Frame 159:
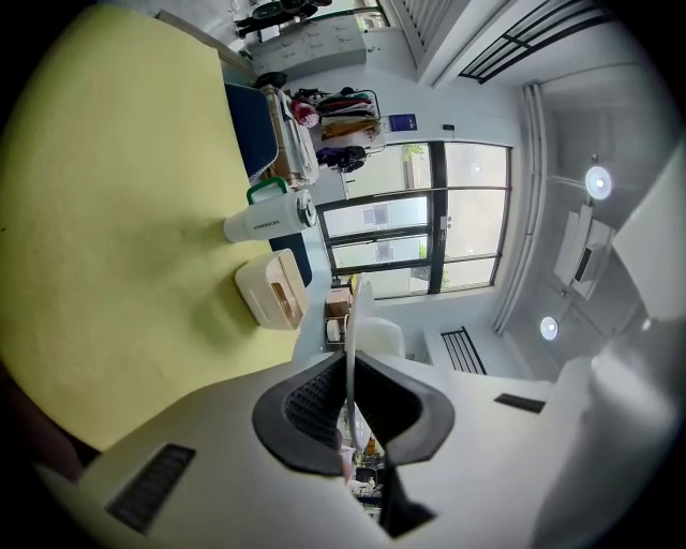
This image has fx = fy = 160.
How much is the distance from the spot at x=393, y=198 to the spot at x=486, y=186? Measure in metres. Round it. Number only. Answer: 2.1
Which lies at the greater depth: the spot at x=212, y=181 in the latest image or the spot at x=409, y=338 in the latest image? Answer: spot at x=409, y=338 in the latest image
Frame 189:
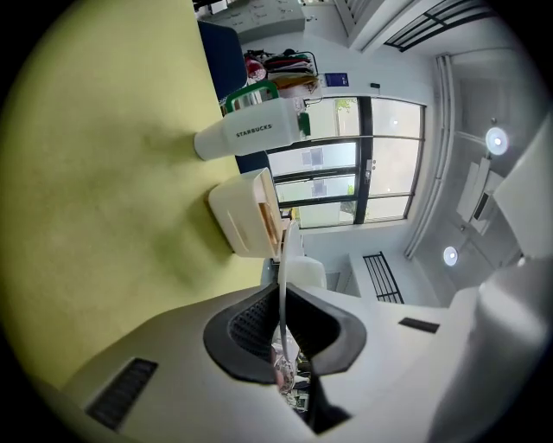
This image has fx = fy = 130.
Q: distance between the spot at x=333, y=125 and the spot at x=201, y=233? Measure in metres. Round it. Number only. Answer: 3.4
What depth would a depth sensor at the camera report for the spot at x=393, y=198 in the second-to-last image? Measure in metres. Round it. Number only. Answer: 3.0
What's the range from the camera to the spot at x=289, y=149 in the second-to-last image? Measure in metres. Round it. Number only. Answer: 1.5
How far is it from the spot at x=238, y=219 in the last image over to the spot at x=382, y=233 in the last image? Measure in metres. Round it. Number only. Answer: 4.9
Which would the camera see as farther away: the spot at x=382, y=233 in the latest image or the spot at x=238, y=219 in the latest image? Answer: spot at x=382, y=233 in the latest image
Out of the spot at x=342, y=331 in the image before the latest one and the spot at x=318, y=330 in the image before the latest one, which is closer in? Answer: spot at x=318, y=330 in the image before the latest one
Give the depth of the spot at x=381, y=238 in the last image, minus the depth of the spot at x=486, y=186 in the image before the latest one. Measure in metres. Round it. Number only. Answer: 1.2
